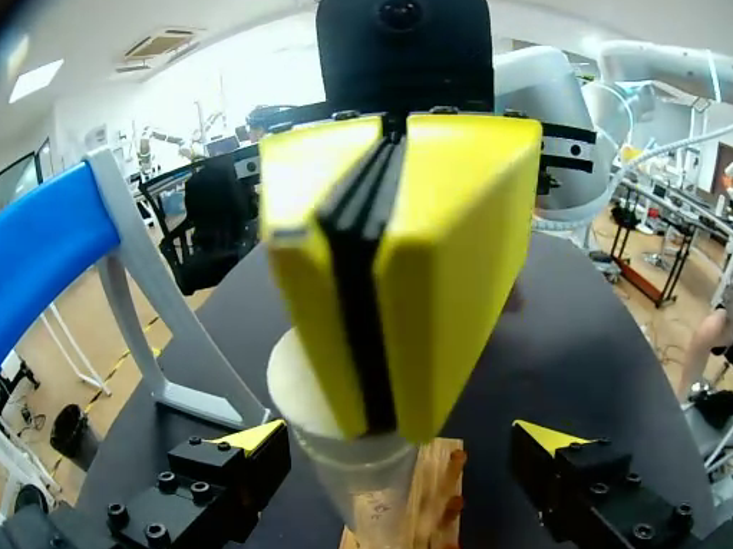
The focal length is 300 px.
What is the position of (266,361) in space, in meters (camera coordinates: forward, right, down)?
(0.333, -0.119, 0.099)

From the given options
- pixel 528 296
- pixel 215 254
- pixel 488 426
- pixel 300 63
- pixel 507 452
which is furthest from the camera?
pixel 300 63

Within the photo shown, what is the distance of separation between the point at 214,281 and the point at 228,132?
228.4 cm

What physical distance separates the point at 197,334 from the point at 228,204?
102.3 centimetres

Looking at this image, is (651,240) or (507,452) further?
(651,240)

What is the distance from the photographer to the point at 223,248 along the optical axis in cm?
116.3

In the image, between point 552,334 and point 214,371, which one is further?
point 552,334

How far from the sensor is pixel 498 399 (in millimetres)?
262

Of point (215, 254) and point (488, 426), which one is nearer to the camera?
point (488, 426)

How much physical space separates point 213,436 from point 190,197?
1.068 m

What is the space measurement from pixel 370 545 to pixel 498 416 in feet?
0.598

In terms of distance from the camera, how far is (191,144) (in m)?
2.148

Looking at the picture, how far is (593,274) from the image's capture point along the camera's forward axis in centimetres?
45.3

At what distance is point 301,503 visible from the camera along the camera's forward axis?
0.189 metres

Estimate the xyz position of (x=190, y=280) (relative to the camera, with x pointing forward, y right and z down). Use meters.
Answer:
(1.153, -0.759, 0.001)

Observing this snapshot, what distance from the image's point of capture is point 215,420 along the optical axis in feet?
0.843

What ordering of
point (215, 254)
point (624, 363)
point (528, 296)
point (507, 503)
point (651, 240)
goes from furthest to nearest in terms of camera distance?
point (651, 240) → point (215, 254) → point (528, 296) → point (624, 363) → point (507, 503)

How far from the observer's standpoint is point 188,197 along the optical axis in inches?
40.71

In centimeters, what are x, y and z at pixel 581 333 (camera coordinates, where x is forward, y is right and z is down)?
(32.7, 28.5, 7.1)

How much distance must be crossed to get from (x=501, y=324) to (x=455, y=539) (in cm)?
27.1

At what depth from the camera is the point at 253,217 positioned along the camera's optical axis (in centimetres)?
118.5

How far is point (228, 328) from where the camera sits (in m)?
0.390

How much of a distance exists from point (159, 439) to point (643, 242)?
4.081 metres
